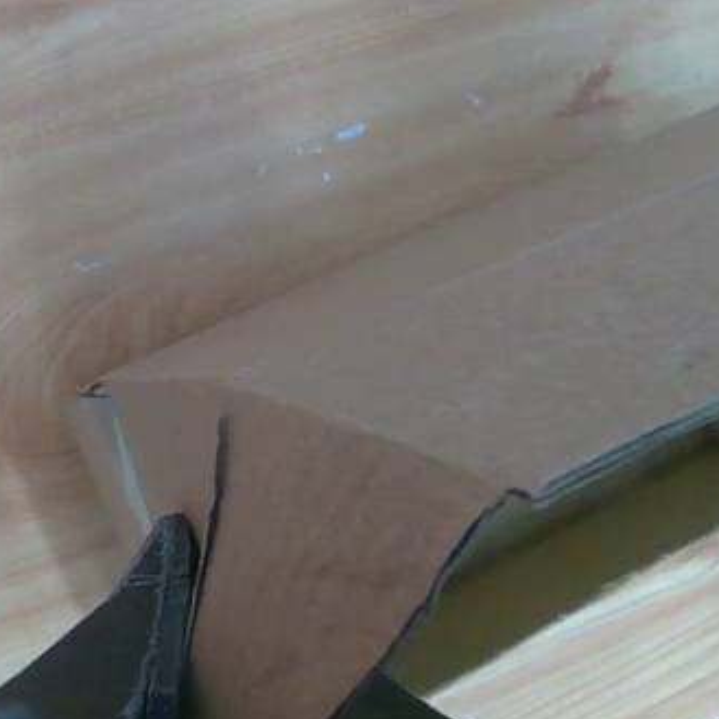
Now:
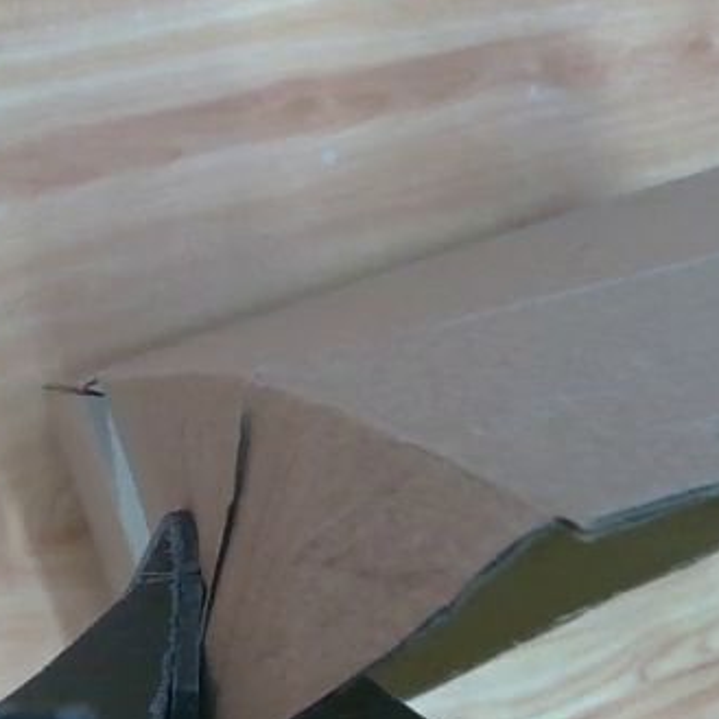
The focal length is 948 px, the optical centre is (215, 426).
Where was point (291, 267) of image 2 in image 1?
[400, 67]
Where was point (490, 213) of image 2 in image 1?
[598, 6]
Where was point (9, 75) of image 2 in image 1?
out of view
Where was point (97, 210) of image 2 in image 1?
[205, 11]
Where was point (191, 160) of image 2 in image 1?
out of view
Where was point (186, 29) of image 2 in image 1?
out of view
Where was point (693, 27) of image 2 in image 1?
out of view
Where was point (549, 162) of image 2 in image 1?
out of view
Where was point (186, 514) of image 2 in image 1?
on the gripper
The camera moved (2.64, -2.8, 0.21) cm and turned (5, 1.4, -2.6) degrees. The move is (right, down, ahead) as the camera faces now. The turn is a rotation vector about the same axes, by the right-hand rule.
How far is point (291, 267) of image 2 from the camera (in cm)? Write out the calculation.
Same point in image 1: (400, 67)
Lens distortion: small
With the camera's turn undone = (400, 67) rotated by (-5, -1.4, 2.6) degrees = (385, 168)
Parallax in y = 168 - 267 = -99 px
Pixels from centre = 168 - 426 = -258 px
Depth = (focal length * move down - pixels from centre * move ahead) / parallax = (948 * (-2.8) - (-258) * 0.21) / (-99) = (-2654.4 - (-54.18)) / (-99) = -2600.22 / (-99) = 26.3 cm
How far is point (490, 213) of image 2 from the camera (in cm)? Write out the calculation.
Same point in image 1: (598, 6)
Lens distortion: small
With the camera's turn undone = (598, 6) rotated by (-5, -1.4, 2.6) degrees = (575, 121)
Parallax in y = 121 - 213 = -92 px
Pixels from centre = 121 - 426 = -305 px
Depth = (focal length * move down - pixels from centre * move ahead) / parallax = (948 * (-2.8) - (-305) * 0.21) / (-92) = (-2654.4 - (-64.05)) / (-92) = -2590.35 / (-92) = 28.2 cm
